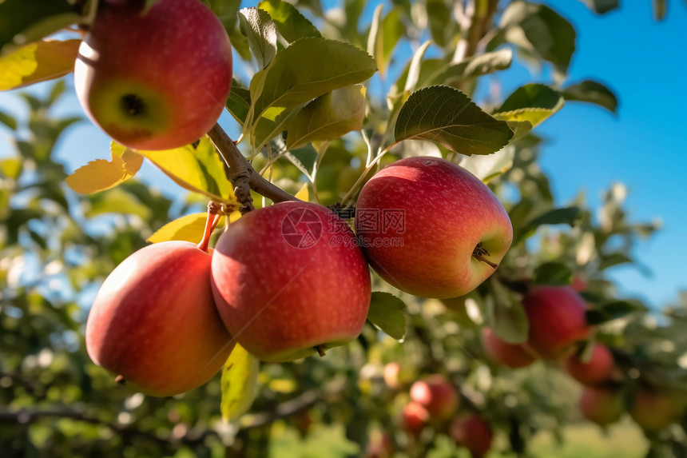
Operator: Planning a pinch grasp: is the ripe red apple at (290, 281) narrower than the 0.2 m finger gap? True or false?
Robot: True
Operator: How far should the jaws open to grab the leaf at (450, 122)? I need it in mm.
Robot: Looks like 29 mm.
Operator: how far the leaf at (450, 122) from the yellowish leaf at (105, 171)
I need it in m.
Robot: About 0.175 m, straight-line.
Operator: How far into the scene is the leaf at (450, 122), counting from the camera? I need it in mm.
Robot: About 271 mm.
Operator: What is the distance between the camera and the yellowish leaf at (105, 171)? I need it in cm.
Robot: The depth is 26.1 cm.
